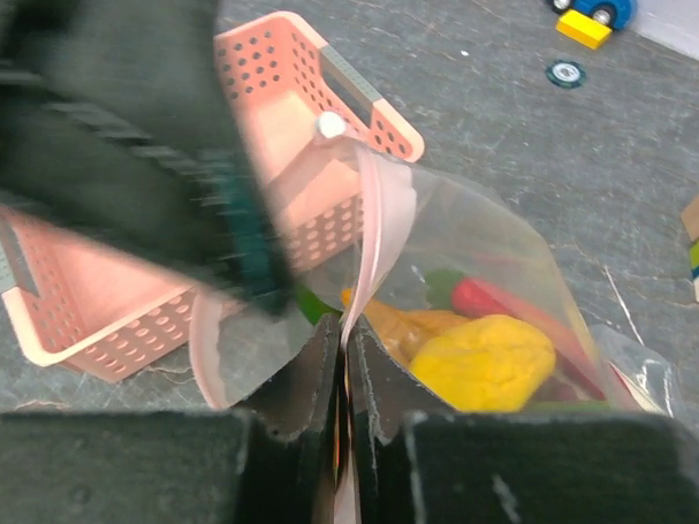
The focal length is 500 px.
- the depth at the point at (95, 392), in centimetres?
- 36.3cm
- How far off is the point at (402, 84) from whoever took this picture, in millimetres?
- 513mm
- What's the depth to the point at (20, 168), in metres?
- 0.100m
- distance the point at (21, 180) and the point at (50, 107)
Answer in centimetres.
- 1.6cm
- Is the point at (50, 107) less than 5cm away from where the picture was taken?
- no
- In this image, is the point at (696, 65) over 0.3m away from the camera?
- yes
